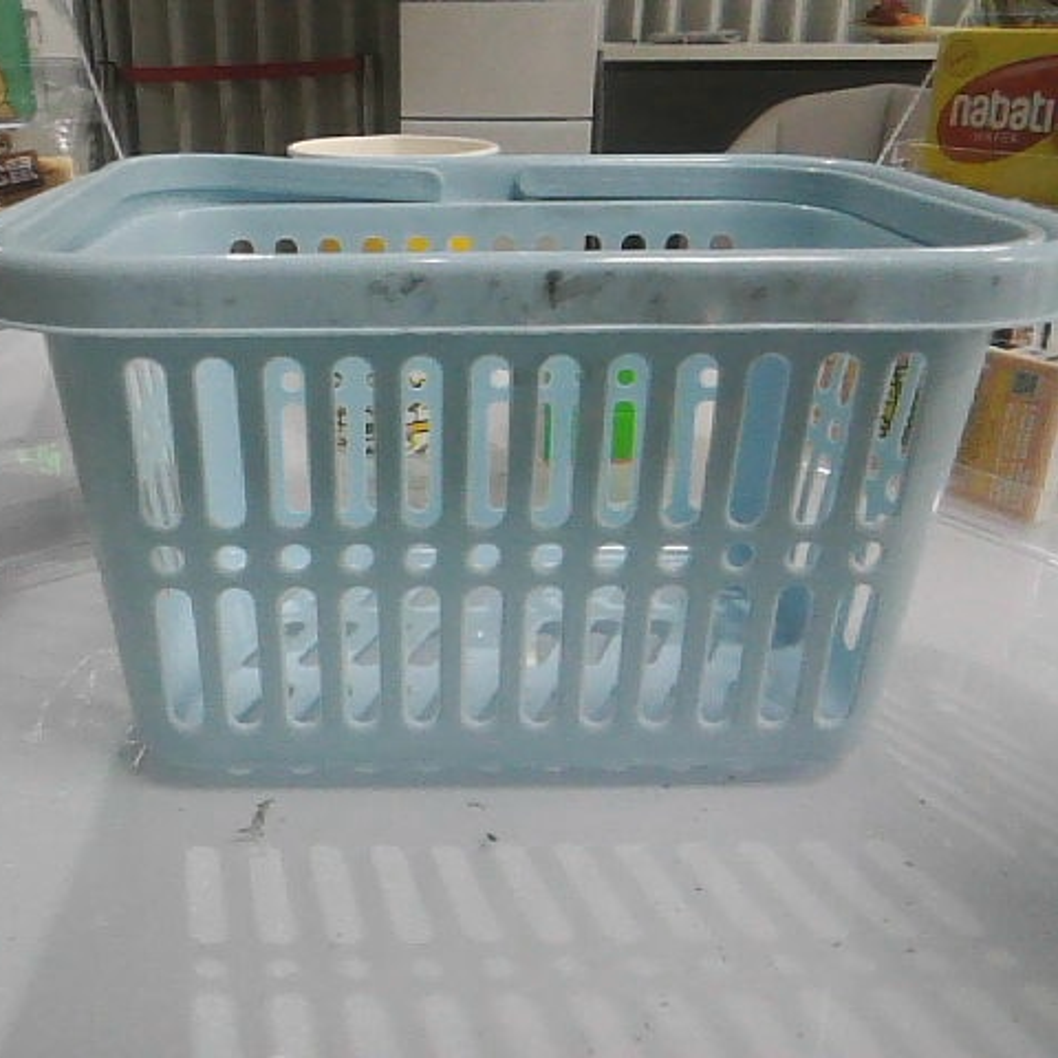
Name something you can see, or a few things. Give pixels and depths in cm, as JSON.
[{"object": "beige armchair", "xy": [876, 122], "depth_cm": 162.9}, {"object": "yellow paper popcorn cup", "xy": [369, 144], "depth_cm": 68.0}, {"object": "small yellow snack box", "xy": [1001, 457], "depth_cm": 54.3}, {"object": "yellow Nabati wafer box", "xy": [1043, 113], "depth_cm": 58.3}]
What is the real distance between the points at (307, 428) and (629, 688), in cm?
13.3
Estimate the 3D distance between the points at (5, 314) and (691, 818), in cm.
25.8
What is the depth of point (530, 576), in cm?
32.8
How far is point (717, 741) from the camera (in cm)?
35.8
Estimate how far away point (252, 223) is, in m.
0.47
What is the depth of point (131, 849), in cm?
34.3
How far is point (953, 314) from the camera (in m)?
0.27
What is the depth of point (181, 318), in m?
0.27
